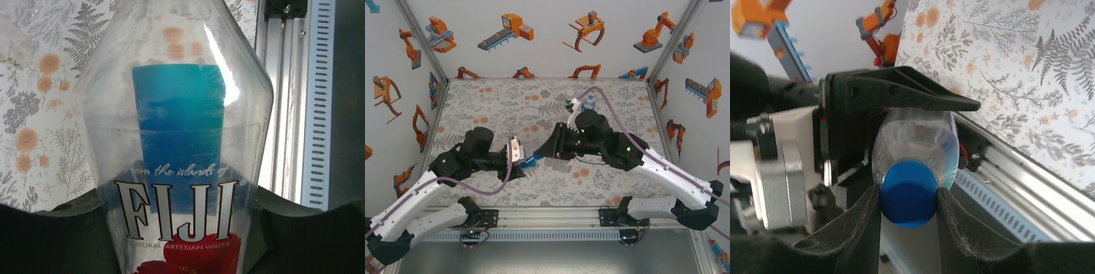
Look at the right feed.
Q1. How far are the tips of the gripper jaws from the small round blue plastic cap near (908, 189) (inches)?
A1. 0.6

